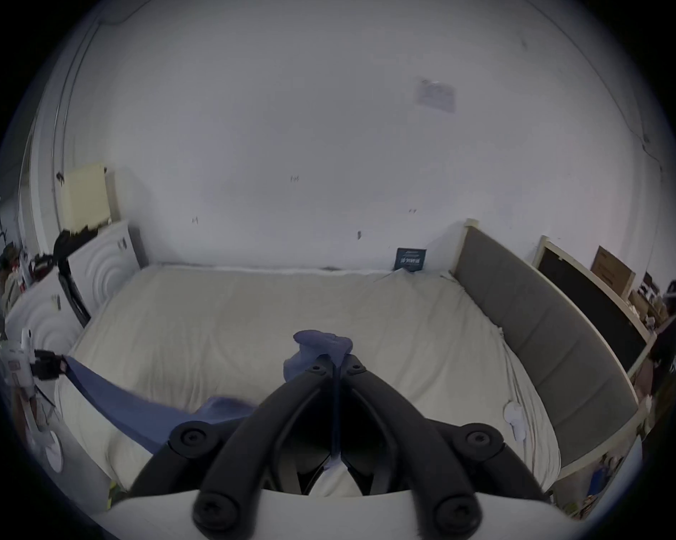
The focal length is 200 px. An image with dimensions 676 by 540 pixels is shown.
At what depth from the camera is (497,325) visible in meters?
0.630

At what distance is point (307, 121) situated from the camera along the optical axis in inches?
30.77

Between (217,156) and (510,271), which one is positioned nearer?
(510,271)

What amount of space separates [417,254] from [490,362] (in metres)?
0.721

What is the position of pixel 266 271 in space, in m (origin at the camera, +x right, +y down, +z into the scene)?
(-0.372, 0.006, 1.020)

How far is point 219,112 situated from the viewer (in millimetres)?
724

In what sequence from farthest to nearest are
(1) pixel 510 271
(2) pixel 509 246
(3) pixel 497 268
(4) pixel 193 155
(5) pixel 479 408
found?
(2) pixel 509 246 → (4) pixel 193 155 → (3) pixel 497 268 → (1) pixel 510 271 → (5) pixel 479 408

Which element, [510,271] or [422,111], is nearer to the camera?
[510,271]

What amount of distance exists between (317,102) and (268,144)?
0.310 metres

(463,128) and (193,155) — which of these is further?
(193,155)

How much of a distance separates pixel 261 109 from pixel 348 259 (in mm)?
922

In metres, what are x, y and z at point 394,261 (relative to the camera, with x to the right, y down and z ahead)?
(0.324, -0.046, 1.128)

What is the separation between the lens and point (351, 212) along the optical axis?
39.44 inches

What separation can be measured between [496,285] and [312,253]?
0.922 meters

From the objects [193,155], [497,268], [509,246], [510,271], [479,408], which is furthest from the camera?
[509,246]

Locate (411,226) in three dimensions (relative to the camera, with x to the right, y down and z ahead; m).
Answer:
(0.395, -0.234, 1.028)

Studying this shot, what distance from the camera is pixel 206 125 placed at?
29.61 inches

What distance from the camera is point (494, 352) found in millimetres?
534

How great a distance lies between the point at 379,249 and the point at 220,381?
37.52 inches

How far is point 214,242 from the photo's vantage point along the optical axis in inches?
42.49

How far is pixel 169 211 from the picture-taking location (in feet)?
3.211

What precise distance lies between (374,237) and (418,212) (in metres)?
0.272

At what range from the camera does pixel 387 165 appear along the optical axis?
2.887 ft
